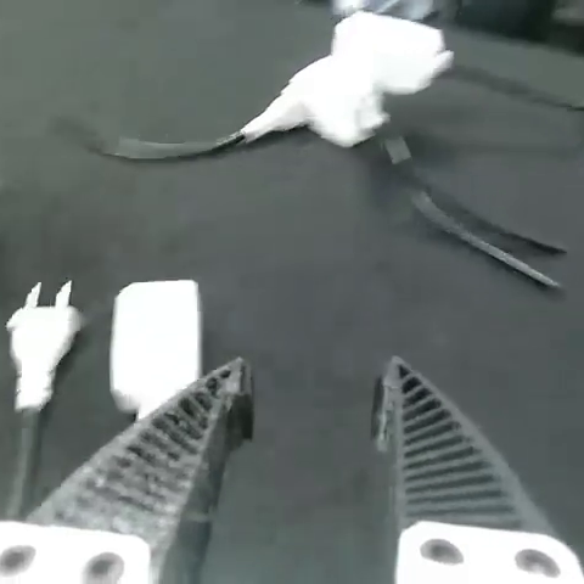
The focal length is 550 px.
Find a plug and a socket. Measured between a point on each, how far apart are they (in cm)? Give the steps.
Plug: pixel (39, 341), depth: about 22.4 cm
Socket: pixel (156, 341), depth: about 21.0 cm
Offset in the image plane: about 5.0 cm
Depth offset = 22.4 - 21.0 = 1.4 cm
Total distance = sqrt(offset in the image plane^2 + depth offset^2) = sqrt(5.0^2 + 1.4^2) = 5.2 cm
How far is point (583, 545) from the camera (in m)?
0.18
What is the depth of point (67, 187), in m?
0.28
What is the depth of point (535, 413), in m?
0.21
